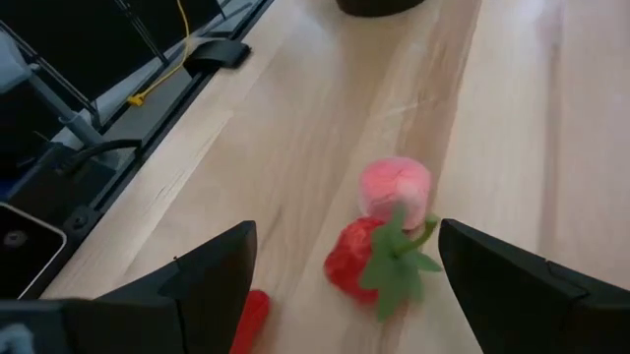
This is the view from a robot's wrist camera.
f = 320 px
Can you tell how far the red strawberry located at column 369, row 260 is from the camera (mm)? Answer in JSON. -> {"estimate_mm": 110}
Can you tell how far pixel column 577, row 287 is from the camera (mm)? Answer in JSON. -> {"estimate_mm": 61}
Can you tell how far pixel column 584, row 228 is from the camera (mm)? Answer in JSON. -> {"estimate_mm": 121}
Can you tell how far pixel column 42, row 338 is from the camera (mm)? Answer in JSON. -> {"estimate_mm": 36}
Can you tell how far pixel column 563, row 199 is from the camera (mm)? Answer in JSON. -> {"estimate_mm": 130}
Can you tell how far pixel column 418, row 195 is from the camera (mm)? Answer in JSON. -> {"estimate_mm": 122}
